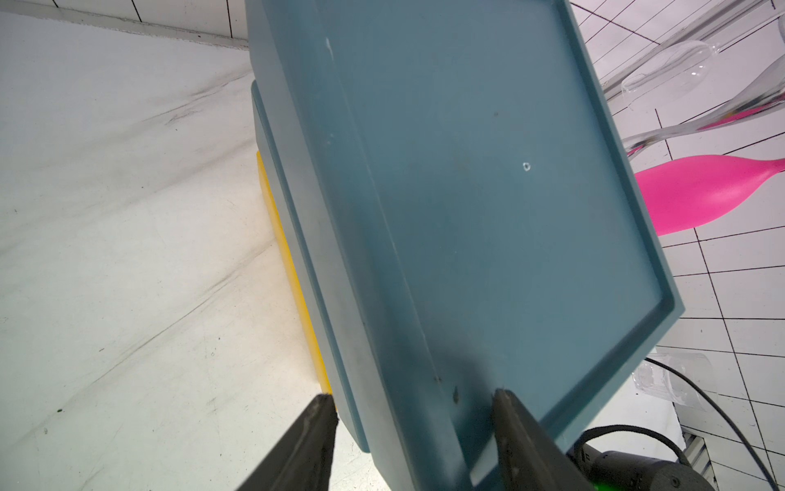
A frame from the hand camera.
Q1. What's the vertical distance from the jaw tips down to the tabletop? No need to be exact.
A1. approx. 20cm

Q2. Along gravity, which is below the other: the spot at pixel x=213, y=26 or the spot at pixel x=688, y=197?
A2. the spot at pixel x=213, y=26

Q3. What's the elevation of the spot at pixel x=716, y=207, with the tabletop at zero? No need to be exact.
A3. approx. 20cm

